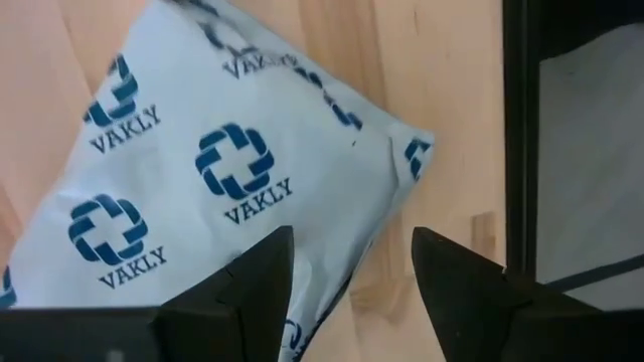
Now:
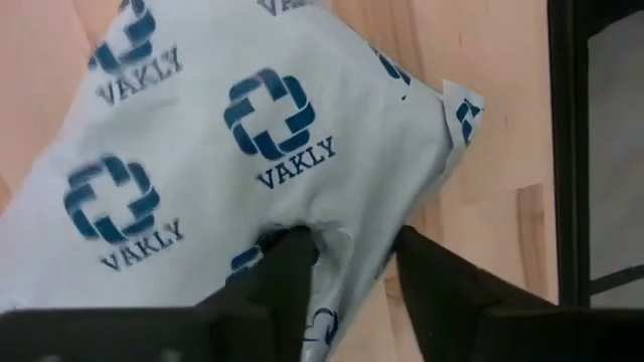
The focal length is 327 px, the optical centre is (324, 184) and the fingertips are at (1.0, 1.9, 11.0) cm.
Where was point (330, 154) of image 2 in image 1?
[288, 193]
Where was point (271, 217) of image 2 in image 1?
[239, 247]
